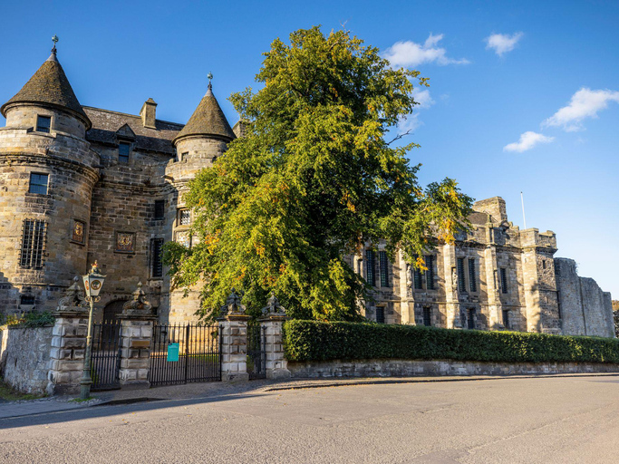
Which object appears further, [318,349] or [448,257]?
[448,257]

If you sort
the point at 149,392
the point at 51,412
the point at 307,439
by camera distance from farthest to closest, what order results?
the point at 149,392 → the point at 51,412 → the point at 307,439

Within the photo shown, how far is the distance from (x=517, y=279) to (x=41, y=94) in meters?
40.1

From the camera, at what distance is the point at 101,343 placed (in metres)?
12.8

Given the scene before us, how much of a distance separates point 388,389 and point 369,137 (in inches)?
352

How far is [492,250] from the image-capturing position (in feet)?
140

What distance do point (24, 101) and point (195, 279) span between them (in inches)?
576

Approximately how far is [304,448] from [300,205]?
1246cm

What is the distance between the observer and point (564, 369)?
28991 mm

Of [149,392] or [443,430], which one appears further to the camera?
[149,392]

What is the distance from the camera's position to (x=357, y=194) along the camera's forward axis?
66.0 ft

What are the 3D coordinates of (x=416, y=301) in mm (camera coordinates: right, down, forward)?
(8419, 5462, 38805)

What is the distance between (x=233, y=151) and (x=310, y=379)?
979 cm

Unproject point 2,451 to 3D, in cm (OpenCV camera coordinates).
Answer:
(-418, 299, 655)

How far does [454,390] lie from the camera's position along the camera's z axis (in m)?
15.7

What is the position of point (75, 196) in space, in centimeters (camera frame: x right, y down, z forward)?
(-1269, -195, 2623)

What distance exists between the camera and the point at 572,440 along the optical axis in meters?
7.87

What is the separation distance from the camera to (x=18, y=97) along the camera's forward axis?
83.0 ft

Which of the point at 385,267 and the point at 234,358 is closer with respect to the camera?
the point at 234,358

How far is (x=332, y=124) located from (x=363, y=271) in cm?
1978

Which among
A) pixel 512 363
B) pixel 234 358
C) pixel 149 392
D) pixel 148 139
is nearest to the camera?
pixel 149 392

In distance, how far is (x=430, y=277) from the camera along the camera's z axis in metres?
40.3

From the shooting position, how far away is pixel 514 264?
4530cm
